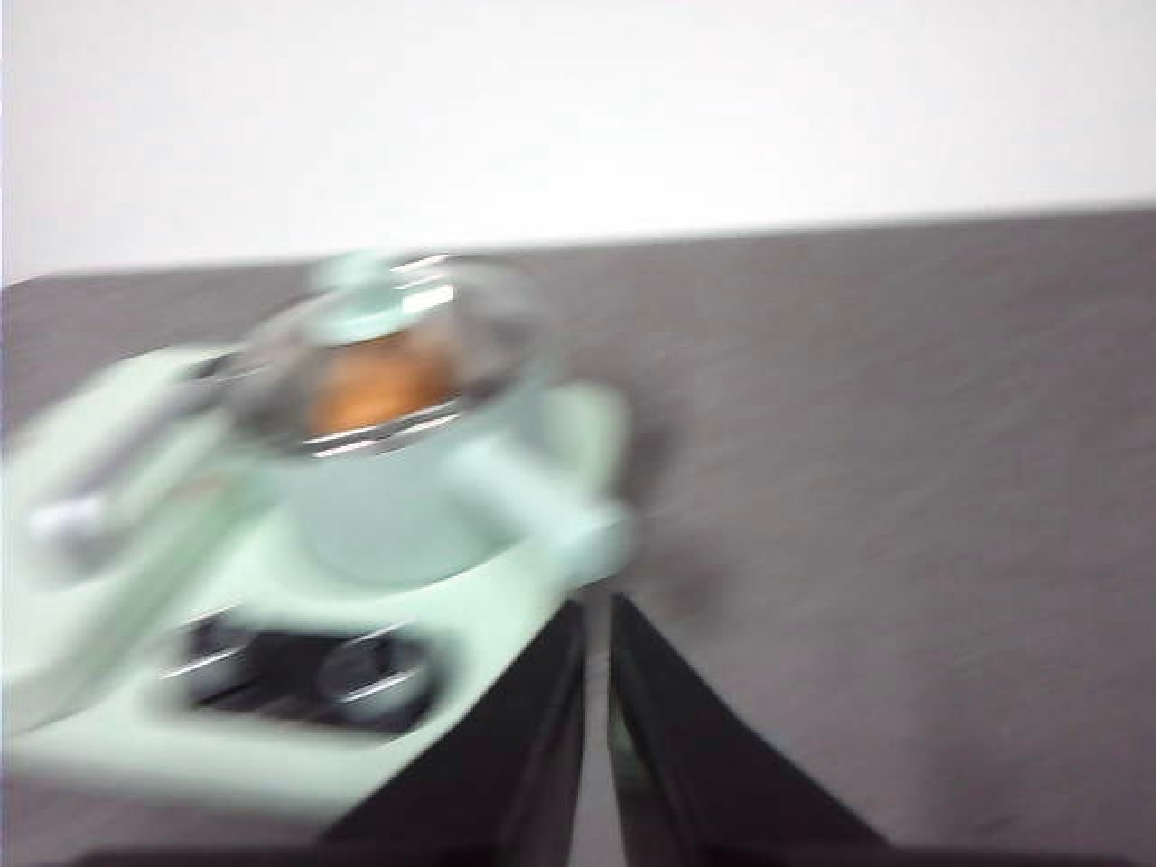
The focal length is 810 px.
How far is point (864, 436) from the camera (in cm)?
50.1
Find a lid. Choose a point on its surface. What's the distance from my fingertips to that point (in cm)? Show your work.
Where the fingertips would meet: pixel (599, 626), depth ≈ 12.3 cm
Lid: pixel (394, 347), depth ≈ 38.2 cm
Ahead = object depth - fingertip depth = 38.2 - 12.3 = 25.9 cm
Right of the fingertips ≈ -9.4 cm
Down from the fingertips ≈ -6.9 cm
Total distance = √(ahead² + right² + down²) = √(25.9² + (-9.4)² + (-6.9)²) = 28.4 cm
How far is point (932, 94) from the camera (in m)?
0.652
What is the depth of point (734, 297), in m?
0.660
